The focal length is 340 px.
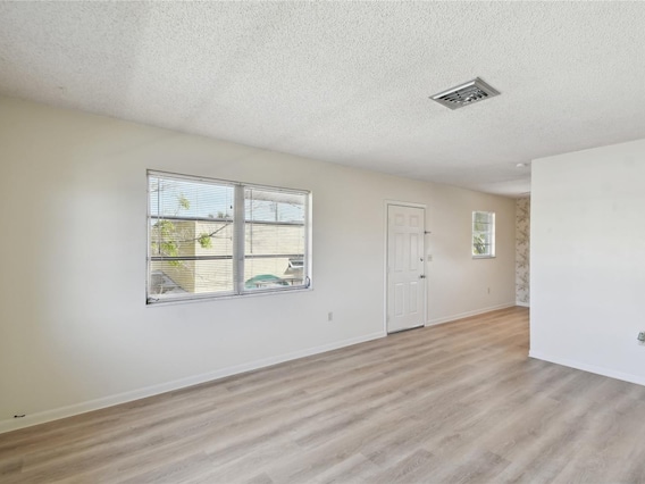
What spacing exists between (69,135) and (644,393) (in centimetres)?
559

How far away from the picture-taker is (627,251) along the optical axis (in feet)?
11.4

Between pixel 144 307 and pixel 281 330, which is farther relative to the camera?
pixel 281 330

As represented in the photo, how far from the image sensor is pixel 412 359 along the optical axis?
4078 mm

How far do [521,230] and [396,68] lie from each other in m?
6.88

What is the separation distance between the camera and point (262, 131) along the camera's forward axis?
3.23 meters

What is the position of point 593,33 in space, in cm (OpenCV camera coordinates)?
(139, -107, 171)

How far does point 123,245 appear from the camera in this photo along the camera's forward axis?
297 centimetres

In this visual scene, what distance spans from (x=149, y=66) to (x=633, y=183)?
4.49 m

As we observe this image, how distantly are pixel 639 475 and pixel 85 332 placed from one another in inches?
158

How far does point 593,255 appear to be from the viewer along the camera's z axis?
3.70 metres

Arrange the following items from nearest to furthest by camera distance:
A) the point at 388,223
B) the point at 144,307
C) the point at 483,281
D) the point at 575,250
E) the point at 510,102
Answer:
the point at 510,102
the point at 144,307
the point at 575,250
the point at 388,223
the point at 483,281

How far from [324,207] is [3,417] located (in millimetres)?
3490

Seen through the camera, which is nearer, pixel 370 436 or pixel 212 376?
pixel 370 436

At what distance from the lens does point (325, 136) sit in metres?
3.39

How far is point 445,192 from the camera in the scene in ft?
19.9

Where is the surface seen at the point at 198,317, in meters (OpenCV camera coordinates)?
(-1.24, 0.75, 3.36)

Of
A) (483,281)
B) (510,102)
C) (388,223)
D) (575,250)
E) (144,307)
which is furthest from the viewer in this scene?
(483,281)

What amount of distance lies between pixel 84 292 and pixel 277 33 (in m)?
2.51

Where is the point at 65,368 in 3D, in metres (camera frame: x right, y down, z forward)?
(-2.06, 1.01, 2.72)

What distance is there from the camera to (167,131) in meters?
3.22

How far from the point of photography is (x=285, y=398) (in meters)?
3.05
